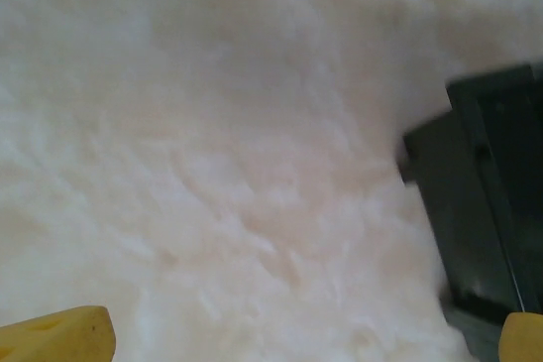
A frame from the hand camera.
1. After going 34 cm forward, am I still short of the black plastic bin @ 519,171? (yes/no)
no
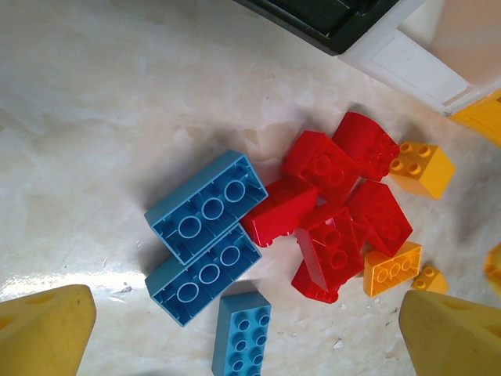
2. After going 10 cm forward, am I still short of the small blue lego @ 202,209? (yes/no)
no
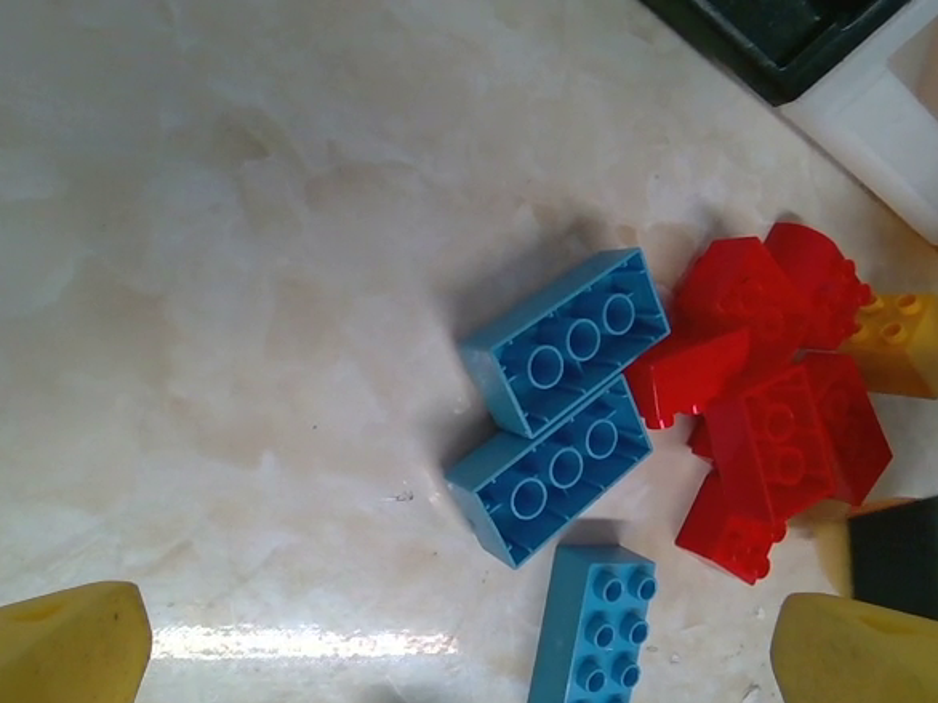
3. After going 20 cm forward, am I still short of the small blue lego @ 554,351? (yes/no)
no
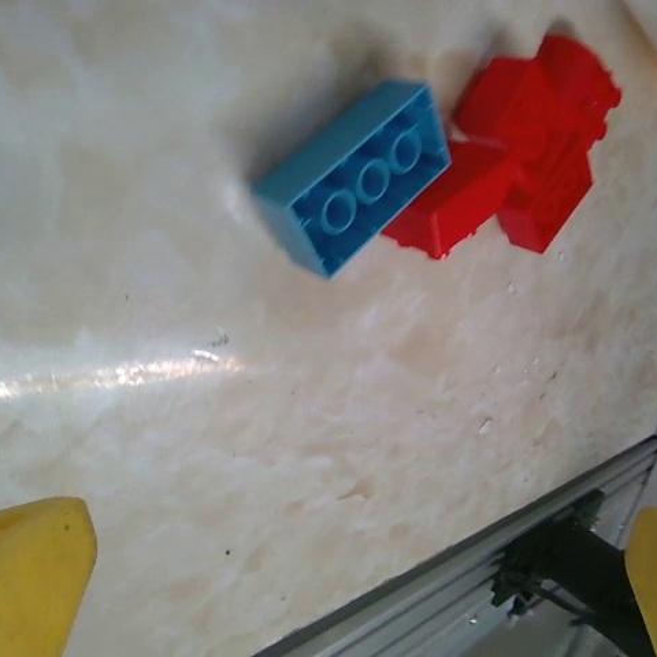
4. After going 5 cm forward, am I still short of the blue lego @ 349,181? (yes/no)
yes
